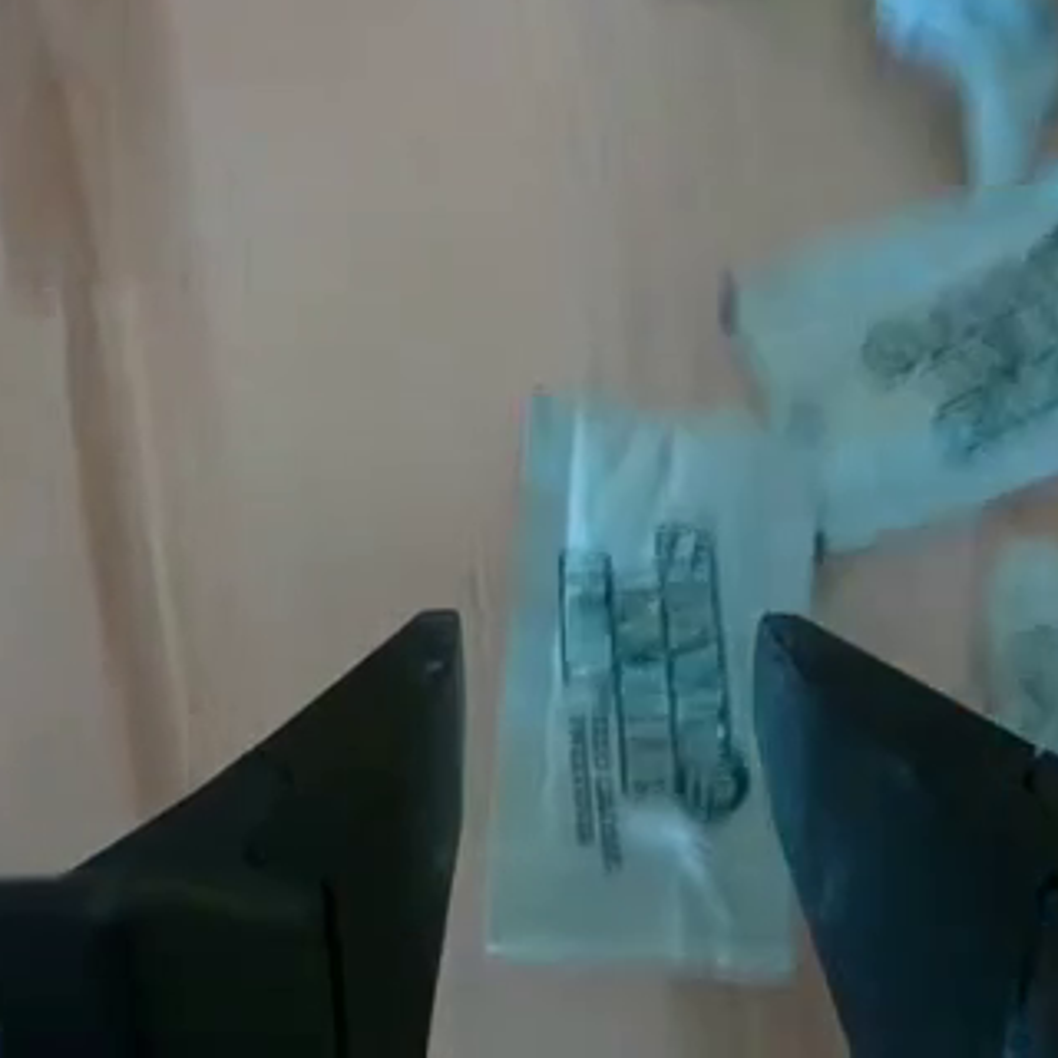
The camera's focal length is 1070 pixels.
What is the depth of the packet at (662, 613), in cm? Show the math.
True size ~ 6.1 cm
Endpoints: (637, 962), (676, 422)
Apparent size = sqrt((676 - 637)**2 + (962 - 422)**2) = 541 px
Depth = focal length * true size / apparent size = 1070 * 6.1 / 541 = 12.1 cm
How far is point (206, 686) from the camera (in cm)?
12.3
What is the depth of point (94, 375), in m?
0.127
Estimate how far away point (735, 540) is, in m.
0.123
